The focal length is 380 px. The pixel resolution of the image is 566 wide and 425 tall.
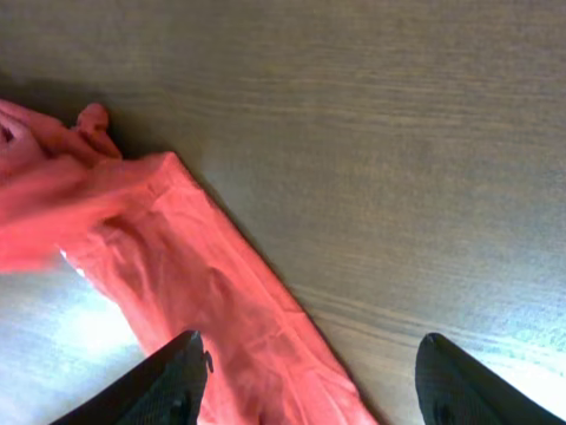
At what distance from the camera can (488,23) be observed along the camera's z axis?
24.3cm

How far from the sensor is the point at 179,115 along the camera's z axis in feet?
1.137

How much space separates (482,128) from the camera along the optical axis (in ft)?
0.840

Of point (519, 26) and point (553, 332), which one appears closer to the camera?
point (519, 26)

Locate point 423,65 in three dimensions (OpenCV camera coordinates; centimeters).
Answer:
(10.0, -10.4, 26.3)

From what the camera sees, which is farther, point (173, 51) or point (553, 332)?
point (173, 51)

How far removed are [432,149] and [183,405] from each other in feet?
0.803

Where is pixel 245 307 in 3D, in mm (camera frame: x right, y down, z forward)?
(-33, 87, 355)

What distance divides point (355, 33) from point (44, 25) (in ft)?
1.012

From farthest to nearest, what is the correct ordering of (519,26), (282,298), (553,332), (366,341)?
(282,298)
(366,341)
(553,332)
(519,26)

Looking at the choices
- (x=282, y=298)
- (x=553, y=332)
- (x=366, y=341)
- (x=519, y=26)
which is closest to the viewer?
(x=519, y=26)

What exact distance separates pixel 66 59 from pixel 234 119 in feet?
0.623

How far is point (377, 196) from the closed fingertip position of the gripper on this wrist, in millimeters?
215

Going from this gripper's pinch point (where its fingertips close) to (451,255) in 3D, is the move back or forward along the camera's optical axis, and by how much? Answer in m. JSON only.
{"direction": "forward", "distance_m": 0.186}

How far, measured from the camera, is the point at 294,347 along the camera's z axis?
0.340 m

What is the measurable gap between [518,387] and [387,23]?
0.290m

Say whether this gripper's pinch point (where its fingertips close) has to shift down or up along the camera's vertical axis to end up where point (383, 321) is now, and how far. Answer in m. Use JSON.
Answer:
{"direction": "down", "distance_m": 0.055}

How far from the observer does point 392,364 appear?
0.315m

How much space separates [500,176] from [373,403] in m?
0.217

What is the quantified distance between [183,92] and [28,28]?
0.188 m

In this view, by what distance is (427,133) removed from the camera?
0.271 m

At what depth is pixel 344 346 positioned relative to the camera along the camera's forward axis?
329 millimetres

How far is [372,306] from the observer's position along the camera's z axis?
0.312 meters

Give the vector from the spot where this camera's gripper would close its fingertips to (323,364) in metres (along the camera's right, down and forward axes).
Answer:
(0.030, 0.099, 0.240)

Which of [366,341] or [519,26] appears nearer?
[519,26]

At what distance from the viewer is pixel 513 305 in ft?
0.884

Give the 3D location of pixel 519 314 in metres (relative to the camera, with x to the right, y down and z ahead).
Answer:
(0.175, 0.075, 0.269)
